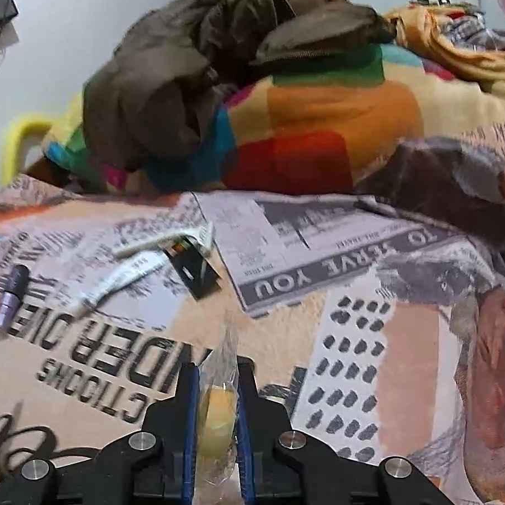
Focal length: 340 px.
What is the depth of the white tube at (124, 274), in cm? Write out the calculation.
Real size ≈ 10.6 cm
Opposite edges: (69, 310), (162, 251)
Size in the image = sqrt((162 - 69)^2 + (310 - 251)^2) = 110 px
Depth = focal length * real size / size in the image = 340 * 10.6 / 110 = 32.8 cm
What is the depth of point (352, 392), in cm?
18.7
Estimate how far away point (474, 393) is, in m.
0.174
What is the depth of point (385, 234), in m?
0.263
